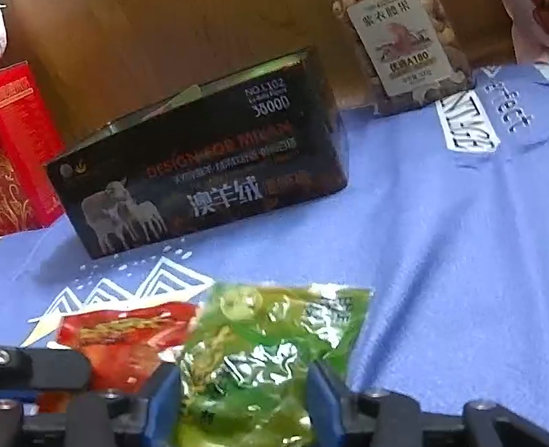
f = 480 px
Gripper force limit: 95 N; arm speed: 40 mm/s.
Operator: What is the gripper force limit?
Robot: 95 N
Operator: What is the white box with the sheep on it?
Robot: The box with sheep is black, not white; it's printed with Chinese text.
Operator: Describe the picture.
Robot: A gripper reaches toward shiny green and red packets on a blue patterned cloth, with a dark printed box, a container of nuts and a red item behind them.
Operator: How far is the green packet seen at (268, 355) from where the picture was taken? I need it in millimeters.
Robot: About 140 mm.
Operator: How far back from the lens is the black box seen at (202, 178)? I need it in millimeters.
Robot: About 310 mm.
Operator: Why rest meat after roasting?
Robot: So it keeps more of its juices
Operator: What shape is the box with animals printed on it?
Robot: A long rectangular box
